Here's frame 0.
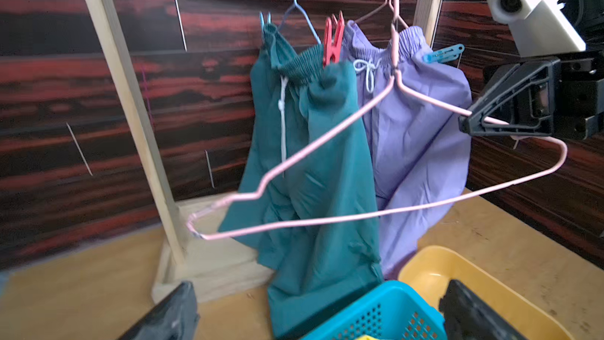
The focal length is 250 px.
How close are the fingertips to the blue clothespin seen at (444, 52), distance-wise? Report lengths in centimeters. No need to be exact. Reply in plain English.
approx 37 centimetres

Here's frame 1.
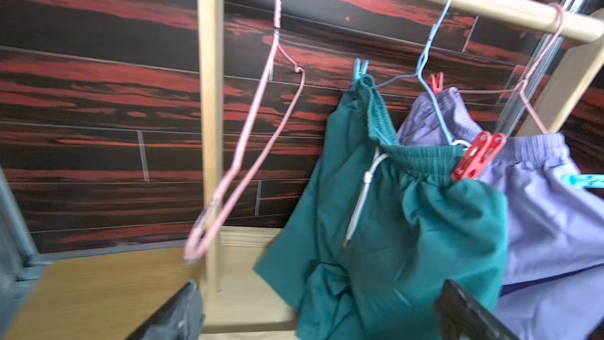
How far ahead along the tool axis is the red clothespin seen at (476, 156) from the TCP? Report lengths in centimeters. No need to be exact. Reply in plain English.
14 centimetres along the approach axis.

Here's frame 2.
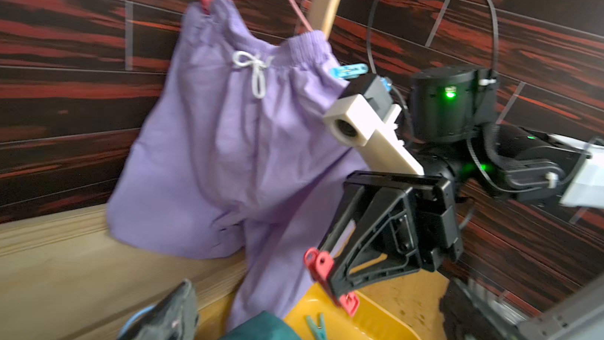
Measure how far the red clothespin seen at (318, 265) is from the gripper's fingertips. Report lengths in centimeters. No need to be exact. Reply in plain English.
Around 7 centimetres to the red clothespin seen at (318, 265).

